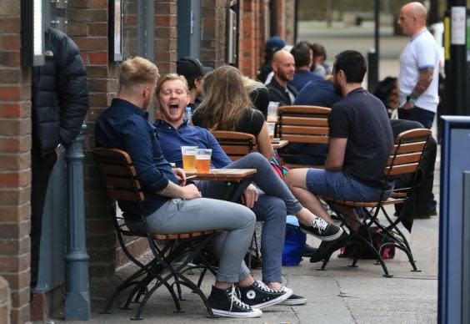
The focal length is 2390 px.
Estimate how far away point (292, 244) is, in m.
16.84
